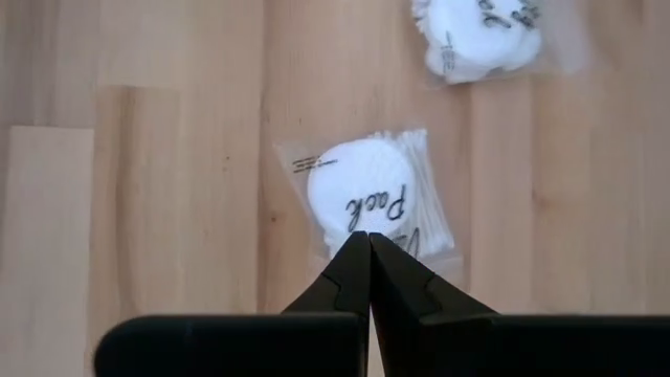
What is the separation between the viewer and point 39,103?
186 millimetres

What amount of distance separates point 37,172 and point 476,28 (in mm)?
263

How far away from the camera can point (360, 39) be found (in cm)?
21.6

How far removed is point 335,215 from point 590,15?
242 millimetres

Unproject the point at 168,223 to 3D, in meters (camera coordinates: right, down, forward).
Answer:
(-0.098, 0.018, 0.195)

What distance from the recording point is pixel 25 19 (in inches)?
7.33

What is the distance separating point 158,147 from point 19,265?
96 mm

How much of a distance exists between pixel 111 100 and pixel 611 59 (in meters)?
0.34

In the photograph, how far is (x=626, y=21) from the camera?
0.25 m

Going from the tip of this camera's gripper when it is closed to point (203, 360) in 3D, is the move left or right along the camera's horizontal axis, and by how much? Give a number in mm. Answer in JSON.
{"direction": "left", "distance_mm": 24}

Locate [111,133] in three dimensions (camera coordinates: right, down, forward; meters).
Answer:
(-0.129, -0.033, 0.191)

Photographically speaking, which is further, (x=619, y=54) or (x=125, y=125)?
(x=619, y=54)

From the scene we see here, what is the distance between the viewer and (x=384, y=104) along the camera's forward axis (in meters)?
0.22

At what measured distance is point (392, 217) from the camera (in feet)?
0.62

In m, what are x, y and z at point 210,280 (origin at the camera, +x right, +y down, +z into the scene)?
(-0.074, 0.052, 0.197)

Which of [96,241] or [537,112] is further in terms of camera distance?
[537,112]

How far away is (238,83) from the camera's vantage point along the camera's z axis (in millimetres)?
203

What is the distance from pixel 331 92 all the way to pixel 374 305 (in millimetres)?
154

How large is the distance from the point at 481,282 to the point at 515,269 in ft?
0.09

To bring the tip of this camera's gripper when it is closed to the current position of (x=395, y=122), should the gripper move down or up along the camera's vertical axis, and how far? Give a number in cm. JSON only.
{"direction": "up", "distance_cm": 6.4}

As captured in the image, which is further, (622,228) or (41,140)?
(622,228)

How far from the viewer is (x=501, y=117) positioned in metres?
0.23

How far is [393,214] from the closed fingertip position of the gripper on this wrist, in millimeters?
83

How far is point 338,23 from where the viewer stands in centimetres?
21.4

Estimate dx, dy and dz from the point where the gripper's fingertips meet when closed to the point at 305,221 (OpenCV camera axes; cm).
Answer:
(-3.0, -0.1, 9.8)
